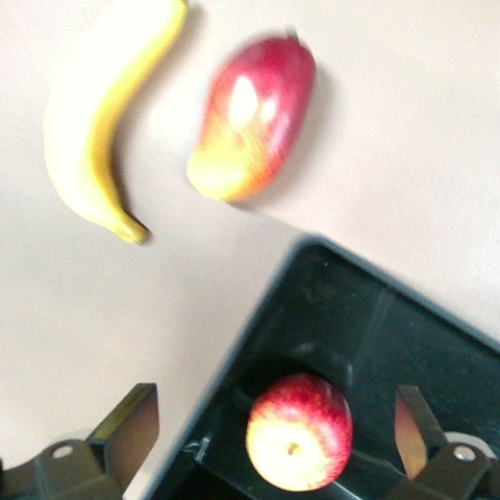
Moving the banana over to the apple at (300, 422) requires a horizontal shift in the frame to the right.
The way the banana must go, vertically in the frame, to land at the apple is down.
